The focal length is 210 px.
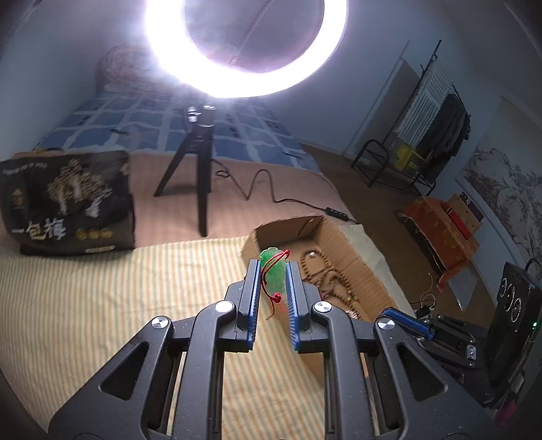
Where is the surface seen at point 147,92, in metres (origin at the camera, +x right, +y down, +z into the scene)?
(-0.585, -0.575, 0.729)

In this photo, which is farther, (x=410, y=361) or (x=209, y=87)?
(x=209, y=87)

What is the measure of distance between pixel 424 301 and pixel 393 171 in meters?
1.806

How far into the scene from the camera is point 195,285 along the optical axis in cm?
26.0

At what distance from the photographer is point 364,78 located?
146.8 centimetres

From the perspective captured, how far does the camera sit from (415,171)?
191.0 centimetres

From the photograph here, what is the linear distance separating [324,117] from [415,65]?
130.7cm

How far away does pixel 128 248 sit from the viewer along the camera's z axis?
247 millimetres

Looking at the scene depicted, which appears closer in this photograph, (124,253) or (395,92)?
(124,253)

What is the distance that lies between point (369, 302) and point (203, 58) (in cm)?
44.0

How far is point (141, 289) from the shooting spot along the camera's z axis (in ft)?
0.722

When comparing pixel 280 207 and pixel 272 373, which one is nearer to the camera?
pixel 272 373

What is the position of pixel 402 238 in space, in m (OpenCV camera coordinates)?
(0.976, 0.177, 1.339)

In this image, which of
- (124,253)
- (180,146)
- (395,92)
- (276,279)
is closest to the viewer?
(276,279)

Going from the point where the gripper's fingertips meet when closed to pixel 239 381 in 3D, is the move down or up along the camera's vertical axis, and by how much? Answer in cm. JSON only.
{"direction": "down", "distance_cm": 16.3}

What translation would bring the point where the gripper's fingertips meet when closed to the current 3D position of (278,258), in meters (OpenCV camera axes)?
(0.005, -0.007, 0.001)

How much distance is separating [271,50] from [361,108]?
6.323 feet

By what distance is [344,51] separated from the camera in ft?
4.084

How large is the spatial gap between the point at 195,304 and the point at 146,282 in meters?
0.073

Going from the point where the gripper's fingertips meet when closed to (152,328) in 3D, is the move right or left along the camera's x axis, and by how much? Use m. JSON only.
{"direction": "left", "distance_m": 0.046}

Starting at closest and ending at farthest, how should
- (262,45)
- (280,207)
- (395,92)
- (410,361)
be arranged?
(410,361) → (262,45) → (280,207) → (395,92)

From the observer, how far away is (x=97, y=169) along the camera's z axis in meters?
0.171

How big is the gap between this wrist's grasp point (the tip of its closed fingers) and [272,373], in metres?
0.182

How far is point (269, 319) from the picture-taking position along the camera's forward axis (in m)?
0.263

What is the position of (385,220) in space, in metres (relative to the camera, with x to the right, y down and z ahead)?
(0.866, 0.043, 1.423)

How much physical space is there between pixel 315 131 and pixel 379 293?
5.825 feet

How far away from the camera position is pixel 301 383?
0.205 m
